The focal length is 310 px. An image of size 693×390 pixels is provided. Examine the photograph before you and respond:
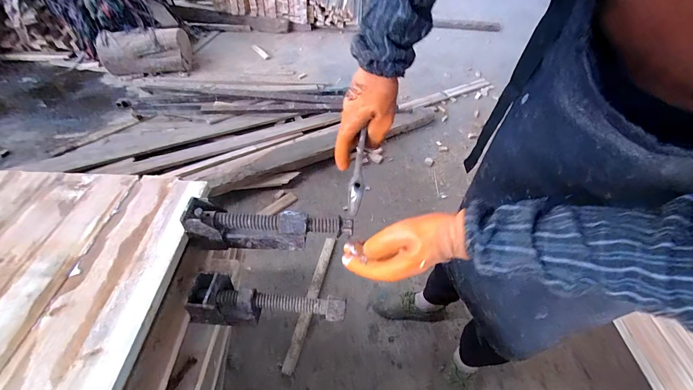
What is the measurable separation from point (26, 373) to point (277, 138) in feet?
4.289

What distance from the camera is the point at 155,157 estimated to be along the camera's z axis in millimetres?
1397

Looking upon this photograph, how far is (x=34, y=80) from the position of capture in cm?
188.0

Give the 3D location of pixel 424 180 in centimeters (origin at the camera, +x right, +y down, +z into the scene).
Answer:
(36.0, -6.9, 144.7)

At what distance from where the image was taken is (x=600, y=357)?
886 mm

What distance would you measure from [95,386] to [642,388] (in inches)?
48.21

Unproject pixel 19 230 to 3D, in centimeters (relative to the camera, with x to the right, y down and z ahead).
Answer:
(-42.5, 4.7, 40.6)

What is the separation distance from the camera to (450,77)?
2220 millimetres

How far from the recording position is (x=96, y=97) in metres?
1.804

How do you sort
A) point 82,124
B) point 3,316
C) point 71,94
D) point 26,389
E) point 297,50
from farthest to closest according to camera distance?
point 297,50 → point 71,94 → point 82,124 → point 3,316 → point 26,389

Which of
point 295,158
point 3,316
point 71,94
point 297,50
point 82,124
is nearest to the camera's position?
point 3,316

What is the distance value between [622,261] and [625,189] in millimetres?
175

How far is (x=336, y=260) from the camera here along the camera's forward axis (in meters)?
1.129

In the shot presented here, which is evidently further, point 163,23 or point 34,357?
point 163,23

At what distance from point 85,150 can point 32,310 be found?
138.5 cm

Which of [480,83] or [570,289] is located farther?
[480,83]

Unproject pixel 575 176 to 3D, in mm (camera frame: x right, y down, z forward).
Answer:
(322, -26, 439)

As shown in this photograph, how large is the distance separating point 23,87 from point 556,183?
2.669 meters

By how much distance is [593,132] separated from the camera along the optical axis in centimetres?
37.0

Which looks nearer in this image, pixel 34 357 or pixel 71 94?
pixel 34 357

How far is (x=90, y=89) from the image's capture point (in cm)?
185.2

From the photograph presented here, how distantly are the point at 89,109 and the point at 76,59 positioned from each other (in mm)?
645

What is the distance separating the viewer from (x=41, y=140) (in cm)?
149.9
